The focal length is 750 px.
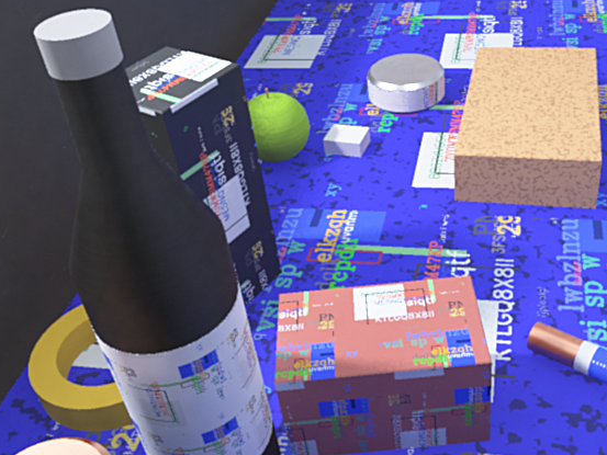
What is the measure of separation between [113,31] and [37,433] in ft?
1.09

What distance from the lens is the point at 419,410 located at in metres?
0.46

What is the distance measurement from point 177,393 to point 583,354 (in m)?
0.27

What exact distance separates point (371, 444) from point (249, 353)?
0.389ft

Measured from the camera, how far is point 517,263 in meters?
0.60

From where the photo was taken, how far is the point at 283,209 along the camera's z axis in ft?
2.31

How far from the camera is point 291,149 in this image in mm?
740

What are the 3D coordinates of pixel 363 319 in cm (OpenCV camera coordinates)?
(3.8, 5.8, 47.1)

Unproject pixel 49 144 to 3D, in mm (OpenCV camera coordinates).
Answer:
(-220, -73, 672)

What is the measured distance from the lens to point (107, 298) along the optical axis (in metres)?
0.35

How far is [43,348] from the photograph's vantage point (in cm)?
56.7

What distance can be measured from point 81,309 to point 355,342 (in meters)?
0.24

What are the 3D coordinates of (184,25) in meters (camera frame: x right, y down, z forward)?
(-0.142, -0.244, 0.919)

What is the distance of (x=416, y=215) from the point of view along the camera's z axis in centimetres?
66.9

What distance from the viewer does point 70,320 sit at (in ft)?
1.92

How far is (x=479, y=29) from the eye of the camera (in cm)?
96.1
